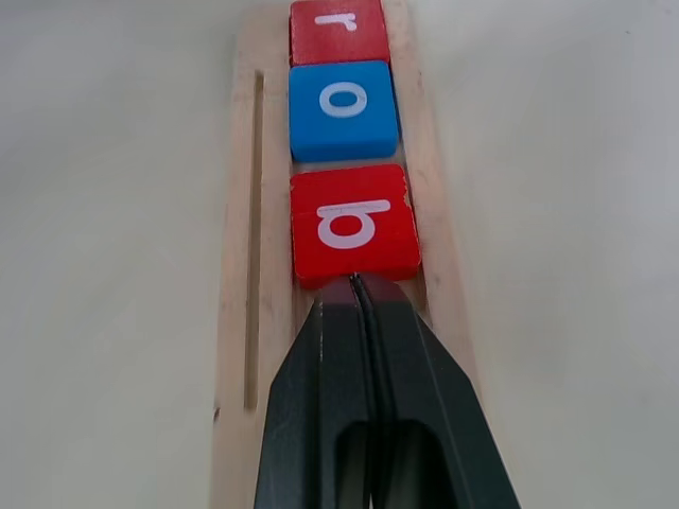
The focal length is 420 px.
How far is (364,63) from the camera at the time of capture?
12.4 cm

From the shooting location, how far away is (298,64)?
127 millimetres

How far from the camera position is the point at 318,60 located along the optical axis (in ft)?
0.414

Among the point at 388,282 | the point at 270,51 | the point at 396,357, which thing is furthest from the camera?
the point at 270,51

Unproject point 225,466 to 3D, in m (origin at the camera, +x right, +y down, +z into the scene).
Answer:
(-0.022, 0.043, 0.085)

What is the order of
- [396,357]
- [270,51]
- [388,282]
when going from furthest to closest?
[270,51]
[388,282]
[396,357]

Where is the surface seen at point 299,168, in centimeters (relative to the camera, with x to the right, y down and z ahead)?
(-0.9, -2.4, 11.6)

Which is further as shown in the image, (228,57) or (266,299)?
(228,57)

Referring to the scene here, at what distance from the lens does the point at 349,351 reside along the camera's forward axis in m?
0.065

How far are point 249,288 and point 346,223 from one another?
0.029m

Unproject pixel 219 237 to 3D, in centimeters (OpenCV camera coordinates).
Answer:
(-3.3, -0.5, 11.9)

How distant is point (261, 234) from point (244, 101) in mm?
47

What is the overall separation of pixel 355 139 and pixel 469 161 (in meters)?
0.035

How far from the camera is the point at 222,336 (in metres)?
0.098

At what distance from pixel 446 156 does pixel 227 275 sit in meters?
0.070

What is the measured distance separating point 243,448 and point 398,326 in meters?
0.043

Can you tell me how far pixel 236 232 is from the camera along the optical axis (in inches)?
4.33

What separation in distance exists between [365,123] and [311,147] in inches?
0.65

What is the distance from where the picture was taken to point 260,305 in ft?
0.336

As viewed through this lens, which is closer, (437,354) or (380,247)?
(437,354)

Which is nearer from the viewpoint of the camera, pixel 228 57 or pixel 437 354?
pixel 437 354

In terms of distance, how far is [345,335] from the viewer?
0.227ft

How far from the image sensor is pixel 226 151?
0.132m
